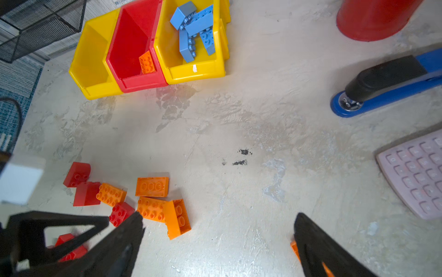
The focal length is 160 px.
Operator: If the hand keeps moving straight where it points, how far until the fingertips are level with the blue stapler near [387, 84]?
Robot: 11 centimeters
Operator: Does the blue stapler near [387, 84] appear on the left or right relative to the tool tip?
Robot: right
